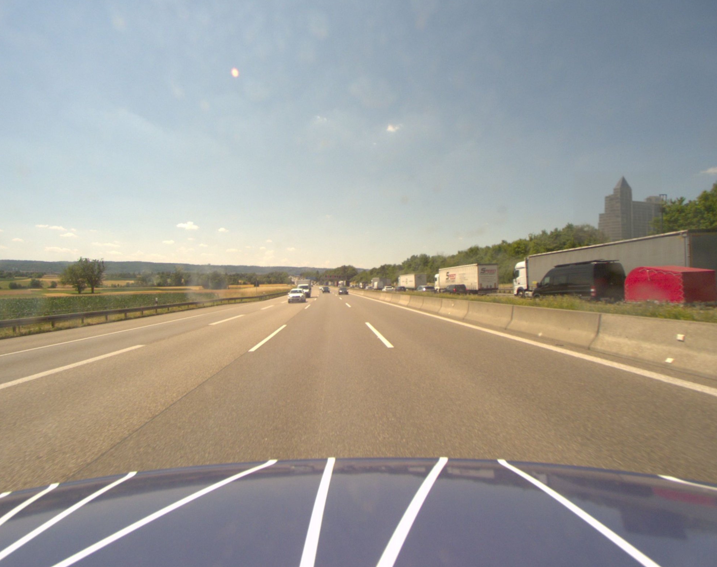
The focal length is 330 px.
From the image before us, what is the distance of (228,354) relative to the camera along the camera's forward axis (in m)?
8.55

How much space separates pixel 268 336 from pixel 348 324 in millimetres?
4049

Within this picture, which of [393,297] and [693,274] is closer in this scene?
[693,274]

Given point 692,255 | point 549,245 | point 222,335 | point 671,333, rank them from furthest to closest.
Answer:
point 549,245, point 692,255, point 222,335, point 671,333

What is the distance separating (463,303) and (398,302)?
1322cm

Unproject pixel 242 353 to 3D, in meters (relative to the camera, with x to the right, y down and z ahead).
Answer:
(-3.18, 1.89, 8.74)

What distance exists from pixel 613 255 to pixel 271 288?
213 feet

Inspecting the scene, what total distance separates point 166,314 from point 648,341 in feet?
90.4

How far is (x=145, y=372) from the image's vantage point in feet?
22.4

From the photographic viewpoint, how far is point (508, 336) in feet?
34.5

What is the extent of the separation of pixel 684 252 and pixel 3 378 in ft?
88.2

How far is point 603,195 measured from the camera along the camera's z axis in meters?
28.4

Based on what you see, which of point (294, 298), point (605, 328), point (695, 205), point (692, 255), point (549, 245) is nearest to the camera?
point (605, 328)

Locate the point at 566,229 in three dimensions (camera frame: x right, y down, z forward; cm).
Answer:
(3675, -955, 6280)

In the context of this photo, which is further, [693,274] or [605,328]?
[693,274]

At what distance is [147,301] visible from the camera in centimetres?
3603

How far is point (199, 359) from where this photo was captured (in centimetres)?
807

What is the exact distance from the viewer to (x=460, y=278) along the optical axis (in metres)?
47.4

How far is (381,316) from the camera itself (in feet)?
59.1

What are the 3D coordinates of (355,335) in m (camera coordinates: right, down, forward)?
(-0.16, 1.79, 11.26)

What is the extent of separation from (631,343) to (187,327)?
15.9 meters

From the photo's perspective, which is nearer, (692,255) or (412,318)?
(412,318)

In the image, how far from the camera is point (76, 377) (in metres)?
6.50
